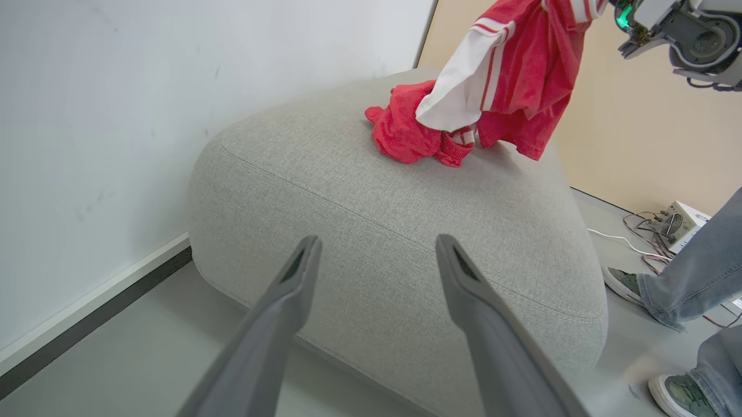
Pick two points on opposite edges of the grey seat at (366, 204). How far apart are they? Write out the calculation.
Physical size ≈ 48.6 cm
Opposite edges: (232, 125), (603, 345)
Apparent size = sqrt((603 - 232)^2 + (345 - 125)^2) = 431 px
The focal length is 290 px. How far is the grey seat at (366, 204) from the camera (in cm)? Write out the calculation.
Depth = focal length * physical size / apparent size = 290 * 48.6 / 431 = 32.7 cm
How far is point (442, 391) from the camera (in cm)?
32.3
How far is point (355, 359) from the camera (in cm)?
36.4
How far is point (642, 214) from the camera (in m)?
1.316
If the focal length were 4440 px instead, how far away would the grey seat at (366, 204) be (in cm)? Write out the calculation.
Depth = focal length * physical size / apparent size = 4440 * 48.6 / 431 = 500.7 cm
